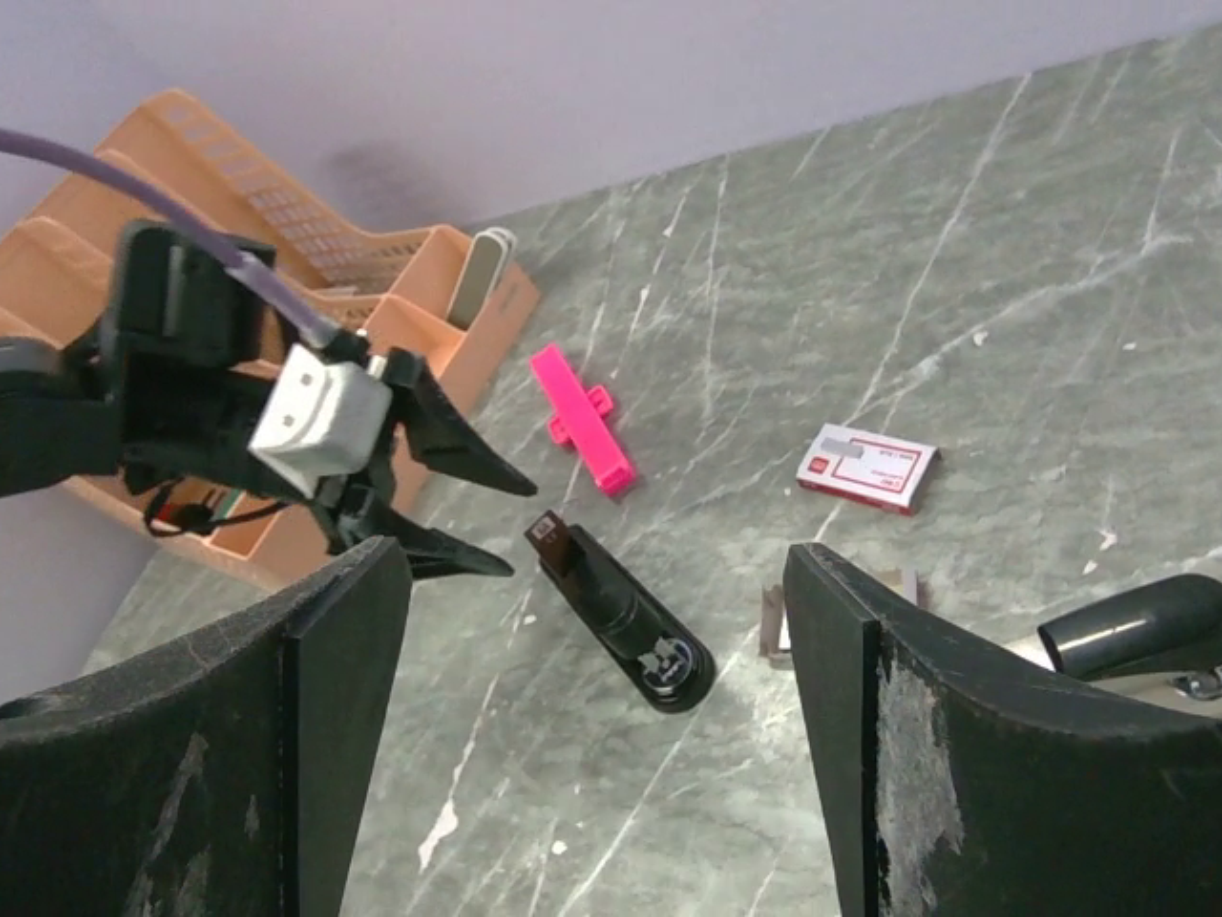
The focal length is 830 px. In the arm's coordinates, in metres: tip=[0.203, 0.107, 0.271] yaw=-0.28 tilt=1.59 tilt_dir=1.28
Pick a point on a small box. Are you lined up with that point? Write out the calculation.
Small box: at (863, 467)
Spot straight below the gripper: (932, 897)
Offset right in the image ≈ 0.014 m, after correcting for the viewing angle (in raw pixels, the point is left of the landing spot)
Offset up in the image ≈ 0.207 m
Image right, in the arm's axes = (cos(yaw), sin(yaw)) = (cos(-0.28), sin(-0.28)) = (0.961, -0.276)
Image up, in the arm's axes = (-sin(yaw), cos(yaw)) = (0.276, 0.961)
Move = offset right × image right + offset up × image up = 0.014 × (0.961, -0.276) + 0.207 × (0.276, 0.961) = (0.071, 0.195) m
Goal = tip + move = (0.203, 0.107) + (0.071, 0.195) = (0.274, 0.302) m
Length of the move = √(0.071² + 0.195²) = 0.208 m
Lined up (within 0.02 m)? 0.208 ≥ 0.02, so no
